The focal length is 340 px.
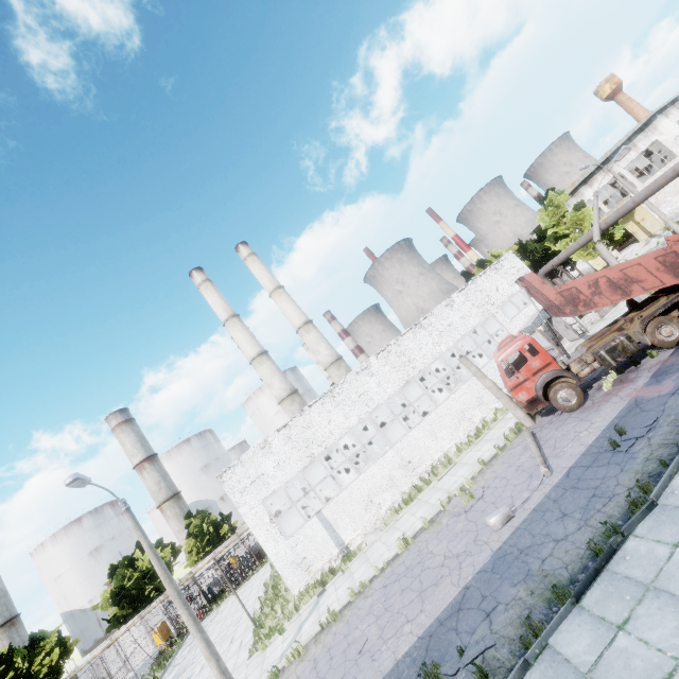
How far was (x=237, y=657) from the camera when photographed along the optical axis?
1731 cm

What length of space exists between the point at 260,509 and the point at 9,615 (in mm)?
94761

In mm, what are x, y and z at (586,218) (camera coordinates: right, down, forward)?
(19084, -9398, 26266)

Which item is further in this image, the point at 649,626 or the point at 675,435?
the point at 675,435

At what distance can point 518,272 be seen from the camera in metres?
26.2

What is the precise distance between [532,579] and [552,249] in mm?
28305

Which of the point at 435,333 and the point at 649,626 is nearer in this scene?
the point at 649,626

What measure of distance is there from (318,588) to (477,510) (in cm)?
1010

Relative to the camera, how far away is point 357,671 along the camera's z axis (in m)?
9.97

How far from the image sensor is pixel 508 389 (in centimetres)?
1541

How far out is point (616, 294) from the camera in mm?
13688

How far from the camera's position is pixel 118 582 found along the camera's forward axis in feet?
120

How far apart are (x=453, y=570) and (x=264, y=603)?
1583cm

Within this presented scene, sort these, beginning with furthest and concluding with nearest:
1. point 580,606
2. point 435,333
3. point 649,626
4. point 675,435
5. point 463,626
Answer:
1. point 435,333
2. point 675,435
3. point 463,626
4. point 580,606
5. point 649,626

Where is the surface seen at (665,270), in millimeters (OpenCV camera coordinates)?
(12560, -2675, 13070)

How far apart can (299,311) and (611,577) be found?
129 feet

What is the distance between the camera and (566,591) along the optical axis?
280 inches

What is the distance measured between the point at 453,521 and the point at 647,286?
39.5ft

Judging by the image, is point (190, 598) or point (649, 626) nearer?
point (649, 626)

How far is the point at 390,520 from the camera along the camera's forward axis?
742 inches

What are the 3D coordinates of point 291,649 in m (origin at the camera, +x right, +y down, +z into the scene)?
(-1.98, 12.75, 13.95)

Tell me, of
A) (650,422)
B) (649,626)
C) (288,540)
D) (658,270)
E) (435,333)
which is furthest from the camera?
(435,333)

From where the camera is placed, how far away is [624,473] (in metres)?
9.29
